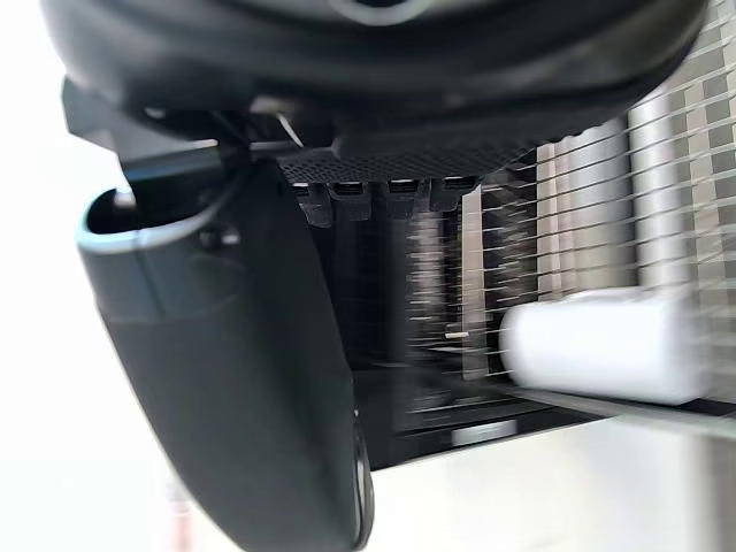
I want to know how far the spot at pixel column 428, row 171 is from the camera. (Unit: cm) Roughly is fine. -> About 8 cm.
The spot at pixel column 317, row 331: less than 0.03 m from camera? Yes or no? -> No.
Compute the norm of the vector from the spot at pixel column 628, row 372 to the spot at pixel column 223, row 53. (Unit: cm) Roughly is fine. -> About 34 cm.
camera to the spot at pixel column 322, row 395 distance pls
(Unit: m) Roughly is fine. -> About 0.07 m.
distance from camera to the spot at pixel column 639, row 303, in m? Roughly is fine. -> About 0.29 m.
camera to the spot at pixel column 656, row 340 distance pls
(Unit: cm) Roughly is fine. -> About 27 cm.
